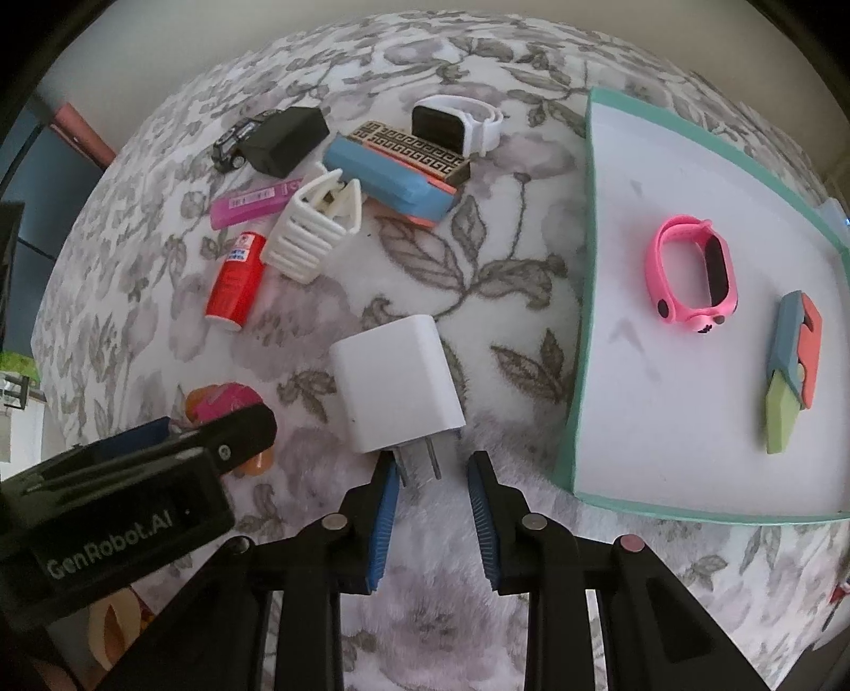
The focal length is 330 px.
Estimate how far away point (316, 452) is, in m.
0.135
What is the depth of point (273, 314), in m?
0.153
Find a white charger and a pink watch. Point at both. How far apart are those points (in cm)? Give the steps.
White charger: at (396, 388), depth ≈ 10.8 cm
Pink watch: at (691, 277), depth ≈ 12.2 cm
Difference in the image plane ≈ 15.3 cm
Depth difference = 12.2 - 10.8 = 1.4 cm
Distance = √(difference in the image plane² + depth difference²) = √(15.3² + 1.4²) = 15.4 cm
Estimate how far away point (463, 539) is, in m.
0.119
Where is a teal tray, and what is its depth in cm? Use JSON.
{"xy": [620, 398], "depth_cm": 11.9}
